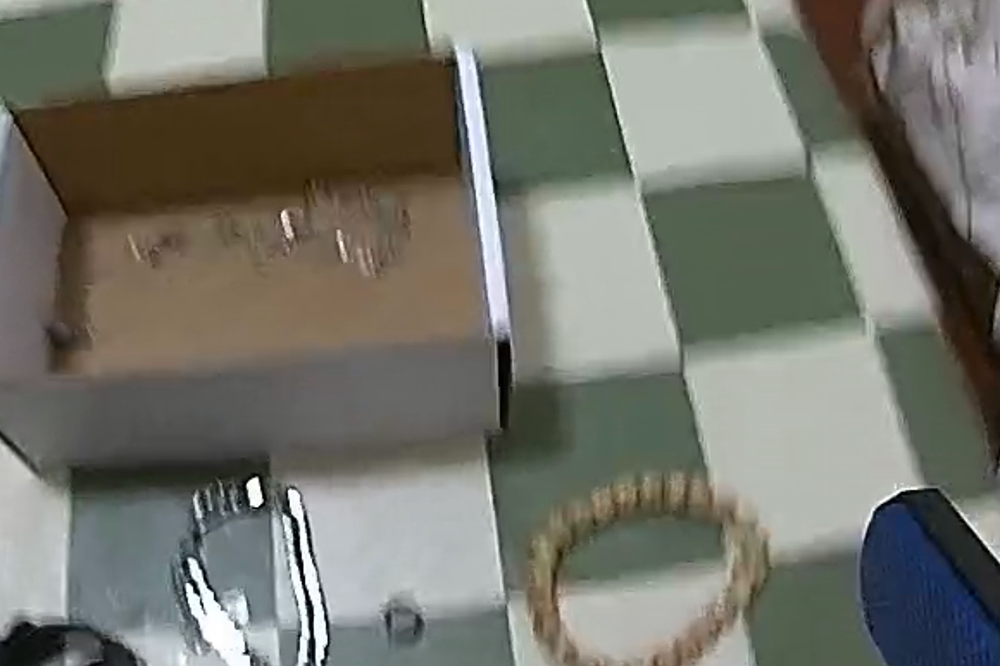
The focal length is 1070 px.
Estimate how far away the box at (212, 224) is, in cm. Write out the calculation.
Actual size ≈ 14.0 cm
Opposite edges: (197, 88), (241, 463)
Size in the image = √((241 − 197)² + (463 − 88)²) = 378 px
Depth = focal length × actual size ÷ size in the image = 1070 × 14.0 ÷ 378 = 39.6 cm
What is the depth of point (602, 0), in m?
0.495
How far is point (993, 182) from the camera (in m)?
0.725
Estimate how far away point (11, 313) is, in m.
0.368
